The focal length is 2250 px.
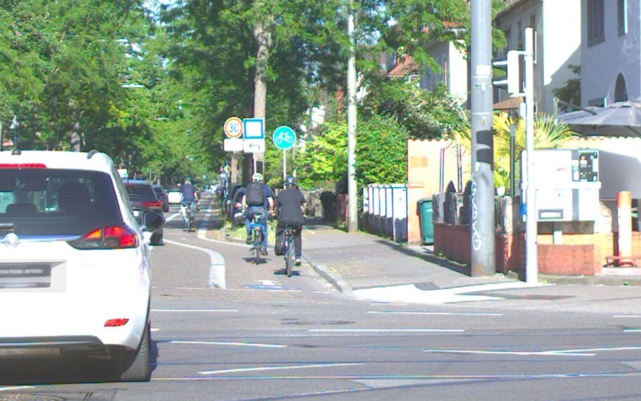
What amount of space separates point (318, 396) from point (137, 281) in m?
1.47

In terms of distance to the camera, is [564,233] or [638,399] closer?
[638,399]

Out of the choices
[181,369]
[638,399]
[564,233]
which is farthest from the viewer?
[564,233]

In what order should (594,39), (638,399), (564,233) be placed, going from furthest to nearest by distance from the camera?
(594,39), (564,233), (638,399)

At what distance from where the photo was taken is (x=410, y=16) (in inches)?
2591

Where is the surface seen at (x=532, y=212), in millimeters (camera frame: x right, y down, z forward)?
(3117, 168, 33095)

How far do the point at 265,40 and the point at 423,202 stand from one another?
984 inches

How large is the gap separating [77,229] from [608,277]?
1683cm

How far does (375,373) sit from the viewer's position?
16918 mm

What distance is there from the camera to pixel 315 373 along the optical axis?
16954mm

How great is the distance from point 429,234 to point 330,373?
33492mm

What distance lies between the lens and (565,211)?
3268 centimetres

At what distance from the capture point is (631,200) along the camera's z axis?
39729 mm

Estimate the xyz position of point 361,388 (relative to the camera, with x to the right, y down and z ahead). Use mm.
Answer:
(289, 1310, 15761)

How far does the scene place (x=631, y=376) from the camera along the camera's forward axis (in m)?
16.7

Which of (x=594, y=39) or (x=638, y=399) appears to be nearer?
(x=638, y=399)

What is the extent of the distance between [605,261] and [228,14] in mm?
41416

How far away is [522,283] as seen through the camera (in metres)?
32.7

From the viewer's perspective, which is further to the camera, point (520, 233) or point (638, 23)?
point (638, 23)

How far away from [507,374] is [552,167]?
15334 millimetres

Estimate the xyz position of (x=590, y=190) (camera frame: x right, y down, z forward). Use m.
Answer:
(3.91, -0.14, 32.69)

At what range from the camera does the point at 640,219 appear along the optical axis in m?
32.6

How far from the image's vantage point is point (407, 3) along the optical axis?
216 feet
